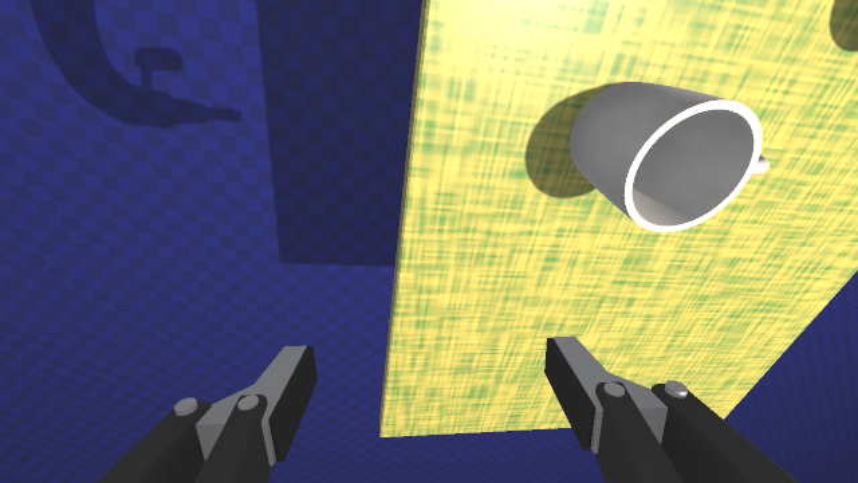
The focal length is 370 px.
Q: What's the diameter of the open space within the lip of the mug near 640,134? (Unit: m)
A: 0.08
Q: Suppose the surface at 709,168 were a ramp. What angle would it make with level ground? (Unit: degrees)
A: 89
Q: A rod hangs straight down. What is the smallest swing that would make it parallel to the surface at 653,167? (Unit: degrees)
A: 5
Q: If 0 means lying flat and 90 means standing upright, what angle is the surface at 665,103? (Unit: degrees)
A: 89
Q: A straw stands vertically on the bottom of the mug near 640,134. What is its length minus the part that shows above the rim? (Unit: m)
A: 0.08
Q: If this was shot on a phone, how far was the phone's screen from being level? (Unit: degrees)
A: 33
